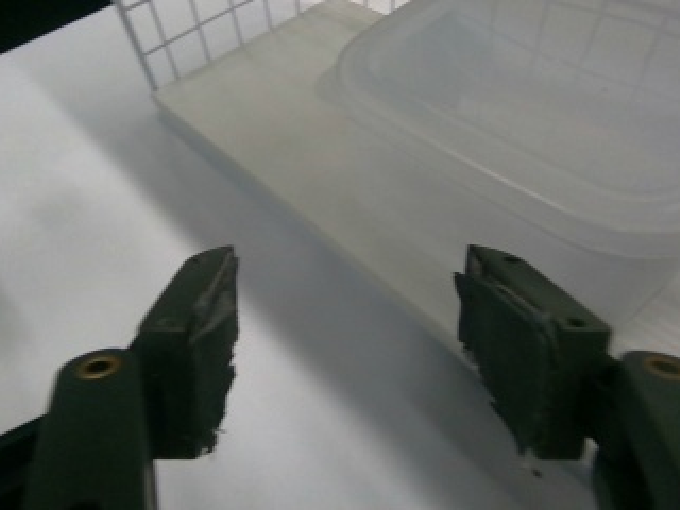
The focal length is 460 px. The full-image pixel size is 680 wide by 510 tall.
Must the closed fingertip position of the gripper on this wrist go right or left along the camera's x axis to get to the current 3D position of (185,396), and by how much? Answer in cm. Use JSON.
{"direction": "left", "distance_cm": 2.6}

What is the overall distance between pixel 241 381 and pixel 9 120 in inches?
10.05

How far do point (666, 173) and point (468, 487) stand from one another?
0.162 meters

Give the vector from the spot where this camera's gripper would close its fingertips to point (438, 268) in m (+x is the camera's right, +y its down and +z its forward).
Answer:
(0.036, -0.001, 0.069)

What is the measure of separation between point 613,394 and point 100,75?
35.4 centimetres

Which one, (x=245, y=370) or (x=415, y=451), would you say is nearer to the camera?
(x=415, y=451)

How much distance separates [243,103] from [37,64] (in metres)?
0.196

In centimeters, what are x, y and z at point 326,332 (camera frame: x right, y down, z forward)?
(-0.6, 3.1, 18.7)

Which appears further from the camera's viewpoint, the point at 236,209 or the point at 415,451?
the point at 236,209

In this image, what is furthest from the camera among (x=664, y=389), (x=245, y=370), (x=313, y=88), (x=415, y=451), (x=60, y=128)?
(x=60, y=128)

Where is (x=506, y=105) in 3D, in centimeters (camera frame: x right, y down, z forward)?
(8.6, -7.8, 24.4)

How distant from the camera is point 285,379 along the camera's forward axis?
17.7 cm

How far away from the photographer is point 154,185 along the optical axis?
24.6 cm

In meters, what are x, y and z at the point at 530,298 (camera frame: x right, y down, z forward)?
(0.032, 0.007, 0.080)

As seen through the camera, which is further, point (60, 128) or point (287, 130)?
point (60, 128)

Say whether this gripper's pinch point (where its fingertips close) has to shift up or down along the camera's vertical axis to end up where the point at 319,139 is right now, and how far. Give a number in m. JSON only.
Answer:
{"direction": "up", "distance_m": 0.065}

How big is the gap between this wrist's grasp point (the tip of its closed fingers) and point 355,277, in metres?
0.090

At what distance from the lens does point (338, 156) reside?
0.737 ft

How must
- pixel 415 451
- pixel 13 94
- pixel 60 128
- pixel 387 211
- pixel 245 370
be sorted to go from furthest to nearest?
pixel 13 94 → pixel 60 128 → pixel 387 211 → pixel 245 370 → pixel 415 451

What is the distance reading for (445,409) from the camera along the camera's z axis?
167mm

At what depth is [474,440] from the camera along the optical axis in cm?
16.0

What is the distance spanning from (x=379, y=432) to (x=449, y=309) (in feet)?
0.166

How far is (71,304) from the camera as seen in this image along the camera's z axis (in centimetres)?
20.3

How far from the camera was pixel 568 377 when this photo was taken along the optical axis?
7.4 centimetres

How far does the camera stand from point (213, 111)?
25.5 centimetres

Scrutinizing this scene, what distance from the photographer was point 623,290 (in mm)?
171
